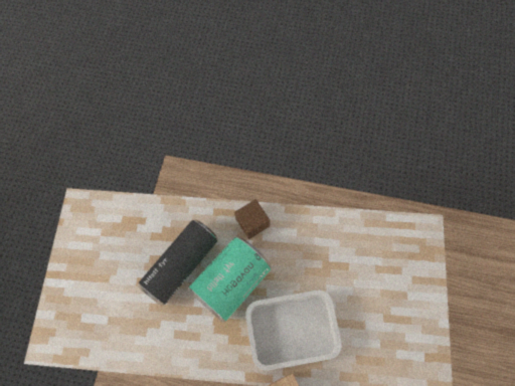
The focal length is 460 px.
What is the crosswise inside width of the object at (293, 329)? 8.4 cm
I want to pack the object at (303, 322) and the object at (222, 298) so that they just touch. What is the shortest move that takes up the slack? 1.0 cm
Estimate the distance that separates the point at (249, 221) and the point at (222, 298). 13.0 cm
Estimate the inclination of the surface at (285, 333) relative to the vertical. 90°
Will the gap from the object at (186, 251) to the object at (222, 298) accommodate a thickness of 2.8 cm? no
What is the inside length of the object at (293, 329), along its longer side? 11.6 cm
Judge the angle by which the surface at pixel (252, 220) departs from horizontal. 0°
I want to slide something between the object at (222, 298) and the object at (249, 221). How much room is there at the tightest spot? 1.4 cm
